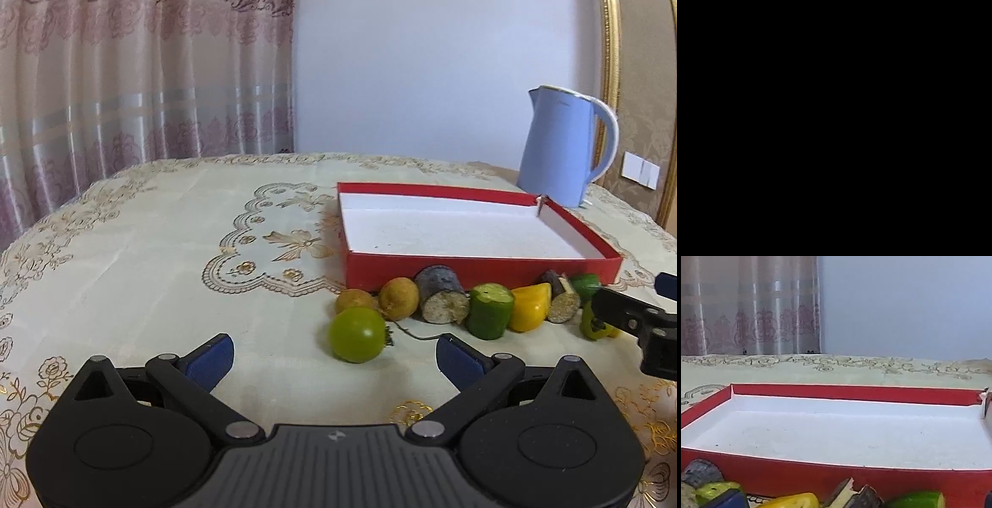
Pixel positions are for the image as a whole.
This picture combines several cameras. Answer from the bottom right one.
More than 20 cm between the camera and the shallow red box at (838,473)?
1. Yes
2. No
1
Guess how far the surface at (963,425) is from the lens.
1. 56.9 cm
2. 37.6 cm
2
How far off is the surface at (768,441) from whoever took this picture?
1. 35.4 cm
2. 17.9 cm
1
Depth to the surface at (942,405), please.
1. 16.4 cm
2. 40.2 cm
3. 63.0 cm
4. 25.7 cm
2
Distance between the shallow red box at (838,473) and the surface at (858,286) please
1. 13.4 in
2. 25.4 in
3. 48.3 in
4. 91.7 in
3
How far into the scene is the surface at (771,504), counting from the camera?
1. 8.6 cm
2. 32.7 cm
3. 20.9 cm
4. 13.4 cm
3
